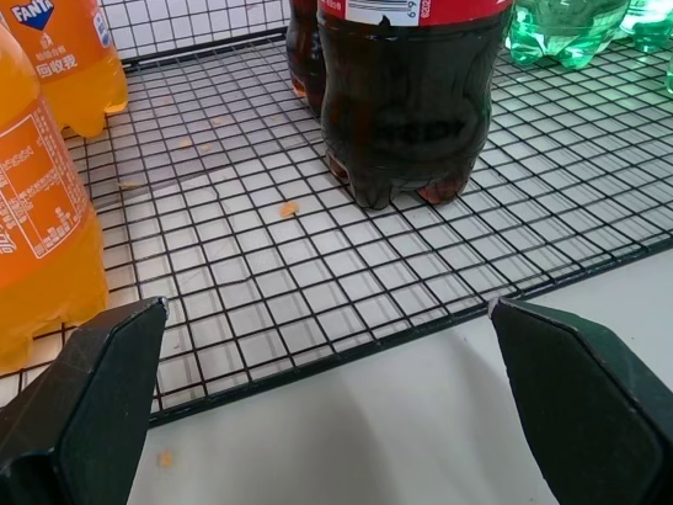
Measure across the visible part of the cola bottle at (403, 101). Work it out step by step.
Physical size ≈ 5.9 cm
Edges: (324, 101), (490, 101)
Size in the image = 490 − 324 = 166 px
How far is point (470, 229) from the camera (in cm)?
19.2
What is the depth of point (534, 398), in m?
0.09
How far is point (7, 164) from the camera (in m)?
0.12
